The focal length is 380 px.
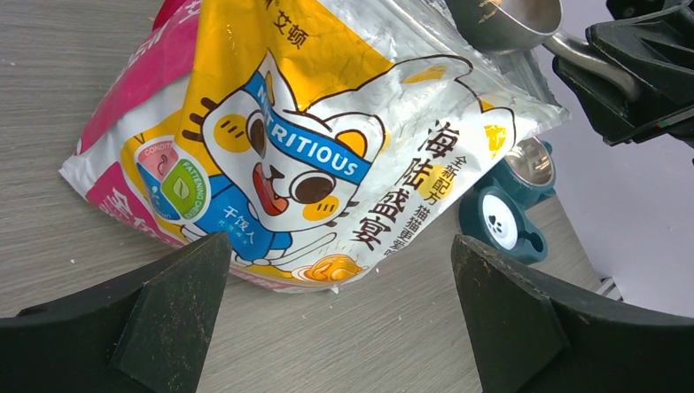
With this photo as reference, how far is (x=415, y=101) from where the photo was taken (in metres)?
0.198

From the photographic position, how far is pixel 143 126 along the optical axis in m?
0.238

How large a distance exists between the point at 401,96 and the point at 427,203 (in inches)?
3.70

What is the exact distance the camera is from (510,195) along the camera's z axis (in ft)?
2.042

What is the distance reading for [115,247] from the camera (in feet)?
1.065

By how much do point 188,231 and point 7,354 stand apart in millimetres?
210

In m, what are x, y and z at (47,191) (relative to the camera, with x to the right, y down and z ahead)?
(-0.249, -0.004, 0.313)

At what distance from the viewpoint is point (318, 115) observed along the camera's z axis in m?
0.186

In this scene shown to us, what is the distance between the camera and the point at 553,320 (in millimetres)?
77

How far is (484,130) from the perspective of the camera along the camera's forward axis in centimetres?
24.5

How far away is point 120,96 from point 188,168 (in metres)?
0.082

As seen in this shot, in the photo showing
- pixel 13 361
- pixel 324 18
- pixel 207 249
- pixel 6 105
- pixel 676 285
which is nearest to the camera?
pixel 13 361

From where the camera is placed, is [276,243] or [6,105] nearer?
[276,243]

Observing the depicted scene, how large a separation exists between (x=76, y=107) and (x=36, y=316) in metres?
0.360

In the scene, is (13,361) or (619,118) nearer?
(13,361)

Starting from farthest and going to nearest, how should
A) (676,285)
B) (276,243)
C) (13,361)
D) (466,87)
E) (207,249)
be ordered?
(676,285), (276,243), (466,87), (207,249), (13,361)

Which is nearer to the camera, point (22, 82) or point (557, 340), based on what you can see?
point (557, 340)

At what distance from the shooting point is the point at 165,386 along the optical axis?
9.6cm

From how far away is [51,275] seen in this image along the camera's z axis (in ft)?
0.968

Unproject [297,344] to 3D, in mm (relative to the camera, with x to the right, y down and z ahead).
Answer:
(-49, 147, 380)

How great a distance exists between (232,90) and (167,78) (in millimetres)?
52

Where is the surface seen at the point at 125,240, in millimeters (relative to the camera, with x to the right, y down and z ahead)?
(-193, 39, 331)

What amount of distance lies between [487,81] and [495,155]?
0.069 metres
